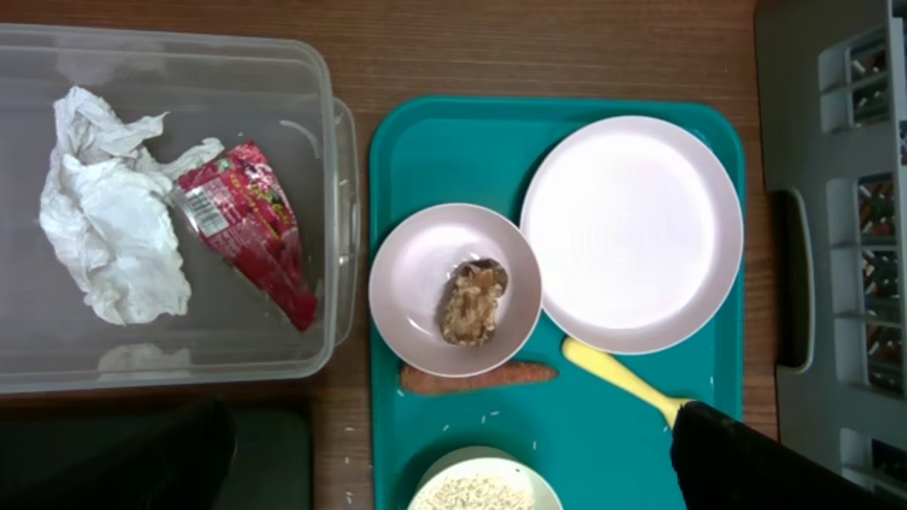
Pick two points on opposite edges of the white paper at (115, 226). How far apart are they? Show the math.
Physical size ~ 13.5 cm
Edge pixels: (96, 315), (140, 119)
Size in pixels = sqrt((140 - 96)**2 + (315 - 119)**2) = 201 px
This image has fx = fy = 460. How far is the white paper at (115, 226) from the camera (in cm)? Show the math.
Depth = focal length * physical size / size in pixels = 460 * 13.5 / 201 = 30.9 cm
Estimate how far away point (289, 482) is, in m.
0.344
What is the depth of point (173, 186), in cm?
30.9
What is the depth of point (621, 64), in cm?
37.9
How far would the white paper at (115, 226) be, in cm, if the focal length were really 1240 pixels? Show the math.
Depth = focal length * physical size / size in pixels = 1240 * 13.5 / 201 = 83.3 cm
